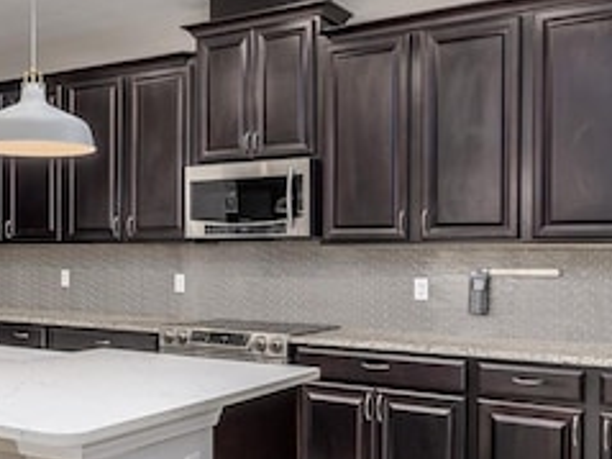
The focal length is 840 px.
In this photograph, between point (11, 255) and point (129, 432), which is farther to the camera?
point (11, 255)

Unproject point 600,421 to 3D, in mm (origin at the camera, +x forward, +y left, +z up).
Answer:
(3676, -1133, -772)

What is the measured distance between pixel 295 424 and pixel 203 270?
242 cm

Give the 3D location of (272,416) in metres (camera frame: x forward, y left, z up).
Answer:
(2.73, 0.12, -0.60)

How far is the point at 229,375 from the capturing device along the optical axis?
2.68 m

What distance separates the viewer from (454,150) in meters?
4.20

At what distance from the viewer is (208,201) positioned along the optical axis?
15.3 ft

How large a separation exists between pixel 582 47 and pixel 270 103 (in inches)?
57.7

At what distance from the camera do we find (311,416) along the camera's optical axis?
13.7 ft

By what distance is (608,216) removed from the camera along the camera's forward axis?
3911 mm

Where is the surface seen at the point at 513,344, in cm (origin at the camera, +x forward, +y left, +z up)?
(411, -90, -53)

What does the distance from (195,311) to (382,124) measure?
1.71 meters

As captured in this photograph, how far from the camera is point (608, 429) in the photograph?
3661 mm

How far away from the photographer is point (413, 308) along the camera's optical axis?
181 inches

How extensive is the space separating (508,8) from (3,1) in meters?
2.76

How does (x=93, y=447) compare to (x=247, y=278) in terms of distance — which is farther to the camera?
(x=247, y=278)

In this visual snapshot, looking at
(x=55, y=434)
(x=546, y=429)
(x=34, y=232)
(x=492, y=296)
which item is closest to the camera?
(x=55, y=434)

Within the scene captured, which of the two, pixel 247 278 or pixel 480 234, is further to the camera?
pixel 247 278

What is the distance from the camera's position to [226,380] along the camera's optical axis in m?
2.57

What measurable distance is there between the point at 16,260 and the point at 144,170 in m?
1.58

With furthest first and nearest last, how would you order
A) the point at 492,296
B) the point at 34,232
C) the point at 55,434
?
the point at 34,232 > the point at 492,296 > the point at 55,434

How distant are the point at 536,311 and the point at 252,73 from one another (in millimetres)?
1856

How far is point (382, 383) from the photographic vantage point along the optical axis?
4.02 meters
